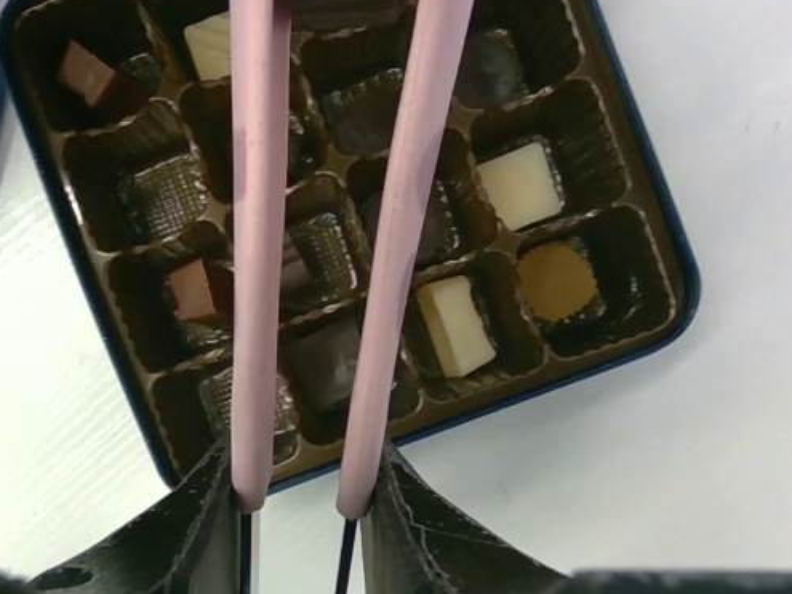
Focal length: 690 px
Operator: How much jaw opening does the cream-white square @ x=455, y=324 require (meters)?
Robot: about 0.018 m
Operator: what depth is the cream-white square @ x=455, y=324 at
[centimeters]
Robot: about 23.6 cm
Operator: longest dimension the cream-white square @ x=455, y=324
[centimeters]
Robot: about 3.3 cm
